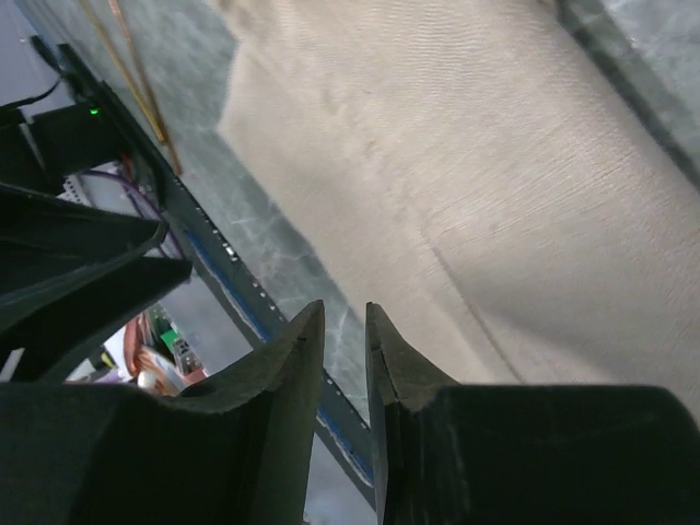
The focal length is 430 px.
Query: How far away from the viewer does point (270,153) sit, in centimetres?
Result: 24.0cm.
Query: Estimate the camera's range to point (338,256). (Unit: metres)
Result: 0.238m.
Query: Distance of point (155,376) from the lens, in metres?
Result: 0.984m.
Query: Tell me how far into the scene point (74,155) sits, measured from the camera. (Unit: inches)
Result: 16.3in.
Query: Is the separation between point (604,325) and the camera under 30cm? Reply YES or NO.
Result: YES.
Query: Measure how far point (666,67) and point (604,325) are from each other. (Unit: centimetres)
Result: 7.5cm.
